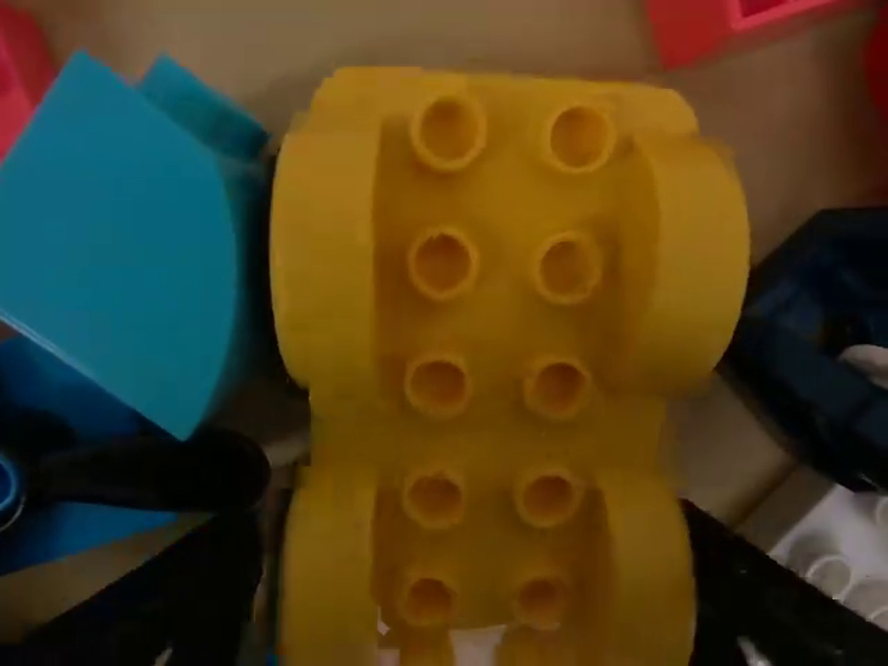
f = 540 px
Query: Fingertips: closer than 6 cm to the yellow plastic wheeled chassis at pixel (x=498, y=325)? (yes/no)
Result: yes
